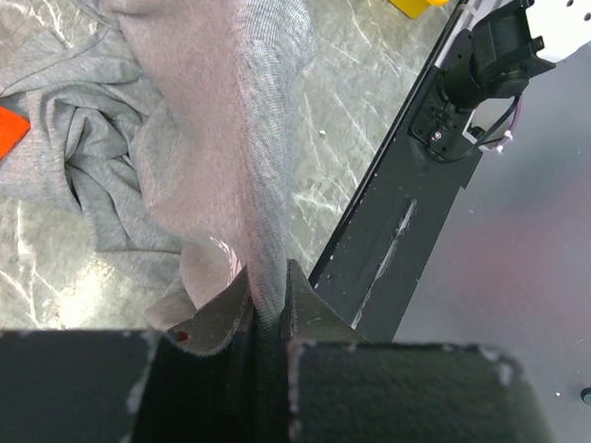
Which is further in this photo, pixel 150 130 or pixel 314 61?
pixel 314 61

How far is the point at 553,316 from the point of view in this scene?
550 mm

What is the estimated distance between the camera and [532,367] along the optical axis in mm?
526

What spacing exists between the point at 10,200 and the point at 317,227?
1.038 feet

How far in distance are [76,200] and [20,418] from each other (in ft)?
1.246

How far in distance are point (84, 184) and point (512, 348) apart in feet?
1.822

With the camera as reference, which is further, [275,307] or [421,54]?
[421,54]

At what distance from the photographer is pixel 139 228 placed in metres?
0.401

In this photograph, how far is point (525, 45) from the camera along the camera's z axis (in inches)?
15.73

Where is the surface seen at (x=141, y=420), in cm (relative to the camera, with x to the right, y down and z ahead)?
(-1.2, 1.6, 3.1)

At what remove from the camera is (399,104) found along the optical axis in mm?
522

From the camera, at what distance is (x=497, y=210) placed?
54.4 cm

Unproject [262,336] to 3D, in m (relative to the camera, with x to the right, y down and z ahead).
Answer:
(-0.007, 0.025, 0.085)

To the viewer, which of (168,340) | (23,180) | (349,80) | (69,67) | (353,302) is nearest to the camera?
(168,340)

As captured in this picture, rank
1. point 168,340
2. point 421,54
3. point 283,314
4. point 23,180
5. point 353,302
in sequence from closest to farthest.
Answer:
point 168,340
point 283,314
point 23,180
point 353,302
point 421,54

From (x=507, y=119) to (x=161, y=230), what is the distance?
50.1cm

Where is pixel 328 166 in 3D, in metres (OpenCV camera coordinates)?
(0.040, -0.067, 0.478)

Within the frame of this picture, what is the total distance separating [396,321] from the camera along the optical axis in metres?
0.473

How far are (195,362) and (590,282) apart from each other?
705mm

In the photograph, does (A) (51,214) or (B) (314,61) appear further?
(B) (314,61)

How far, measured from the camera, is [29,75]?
350mm

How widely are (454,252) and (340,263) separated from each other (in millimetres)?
164

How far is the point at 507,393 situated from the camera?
0.031m
